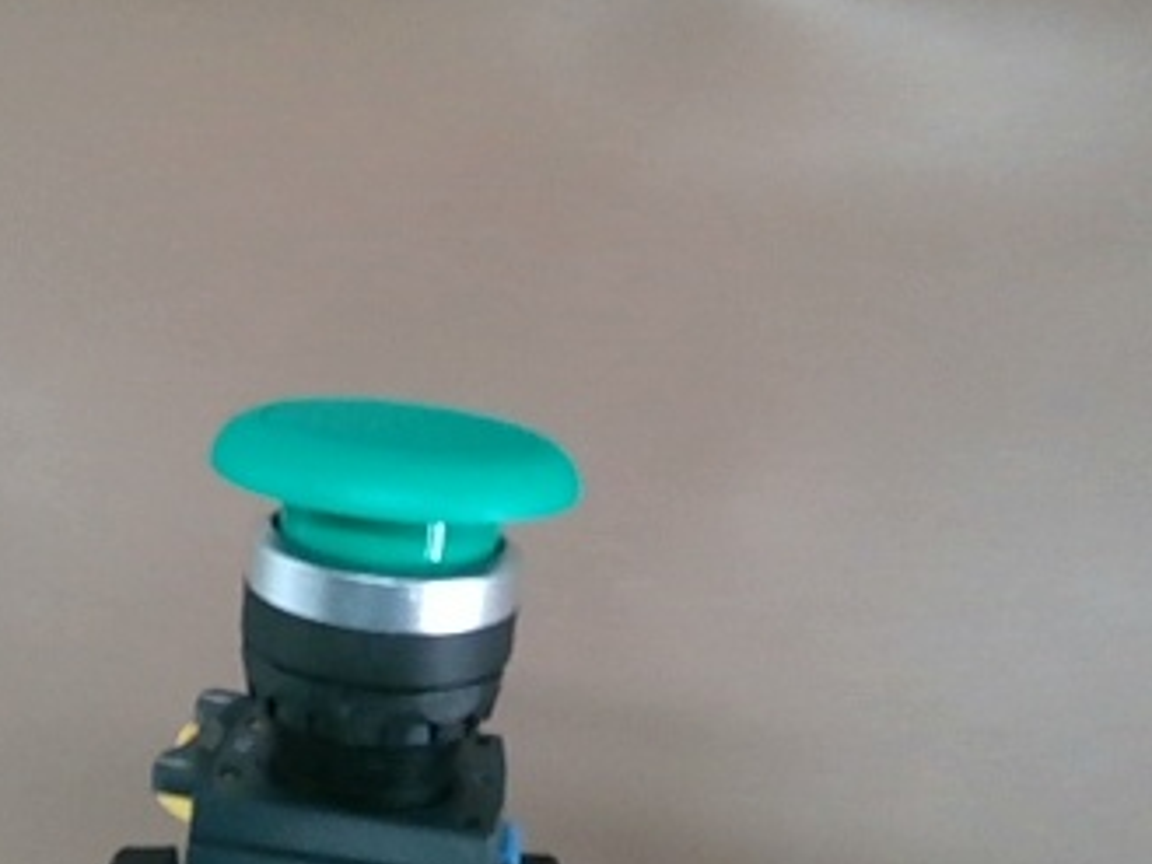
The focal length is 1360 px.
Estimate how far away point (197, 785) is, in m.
0.147
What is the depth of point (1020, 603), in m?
0.403
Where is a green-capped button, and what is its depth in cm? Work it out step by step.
Pixel: (390, 487)
Opposite edges: (223, 473), (572, 505)
Span in the image = sqrt((572 - 223)^2 + (505 - 473)^2) = 350 px
True span: about 3.8 cm
Depth = focal length * true span / span in the image = 1360 * 3.8 / 350 = 14.8 cm
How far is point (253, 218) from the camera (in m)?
0.505
